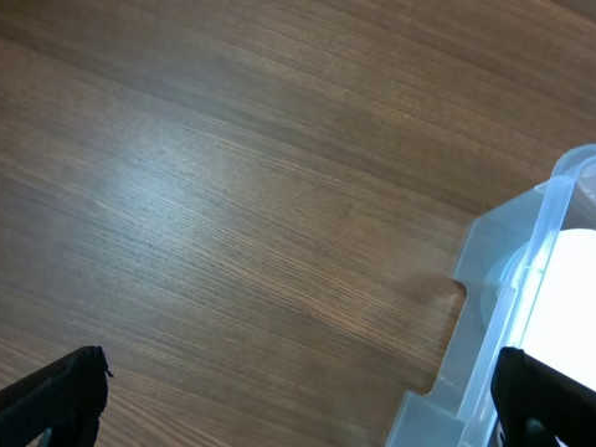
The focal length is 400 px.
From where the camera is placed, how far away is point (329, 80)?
1.220 feet

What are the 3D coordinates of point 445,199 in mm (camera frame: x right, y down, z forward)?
(133, -22, 362)

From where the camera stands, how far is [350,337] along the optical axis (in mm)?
340

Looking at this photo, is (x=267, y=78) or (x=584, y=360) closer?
(x=584, y=360)

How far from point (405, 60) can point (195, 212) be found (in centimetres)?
24.2

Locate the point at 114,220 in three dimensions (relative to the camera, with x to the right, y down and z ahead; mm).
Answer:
(-154, -3, 341)

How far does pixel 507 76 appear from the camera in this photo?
1.259 ft

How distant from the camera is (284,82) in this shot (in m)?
0.369

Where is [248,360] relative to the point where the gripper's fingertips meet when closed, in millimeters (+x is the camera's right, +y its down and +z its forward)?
(-40, 79, 237)

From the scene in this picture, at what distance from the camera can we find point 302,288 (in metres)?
0.343

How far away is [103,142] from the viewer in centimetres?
35.0

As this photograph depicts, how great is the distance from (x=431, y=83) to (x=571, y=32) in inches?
6.24

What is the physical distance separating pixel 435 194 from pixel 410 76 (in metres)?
0.115

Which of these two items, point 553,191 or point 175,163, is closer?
point 553,191

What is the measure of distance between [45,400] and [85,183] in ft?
1.014

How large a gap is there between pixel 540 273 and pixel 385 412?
0.183 m

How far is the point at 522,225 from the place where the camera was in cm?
25.0

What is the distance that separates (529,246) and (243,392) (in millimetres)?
239

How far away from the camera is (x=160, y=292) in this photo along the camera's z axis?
33.5cm

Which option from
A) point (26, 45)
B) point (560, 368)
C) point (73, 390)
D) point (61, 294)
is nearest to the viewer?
point (73, 390)

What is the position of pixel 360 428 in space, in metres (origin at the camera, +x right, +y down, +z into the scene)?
(0.052, 0.169, 0.330)

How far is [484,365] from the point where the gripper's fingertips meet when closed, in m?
0.164

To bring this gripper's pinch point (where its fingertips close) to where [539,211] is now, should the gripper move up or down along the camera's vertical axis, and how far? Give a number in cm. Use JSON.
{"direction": "up", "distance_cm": 4.1}

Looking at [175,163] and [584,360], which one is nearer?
[584,360]

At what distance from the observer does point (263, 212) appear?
1.147 ft

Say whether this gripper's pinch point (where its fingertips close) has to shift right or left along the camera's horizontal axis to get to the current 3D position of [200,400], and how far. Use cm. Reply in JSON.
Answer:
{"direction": "left", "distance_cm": 7.9}

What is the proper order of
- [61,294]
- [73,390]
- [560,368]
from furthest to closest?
[61,294], [560,368], [73,390]
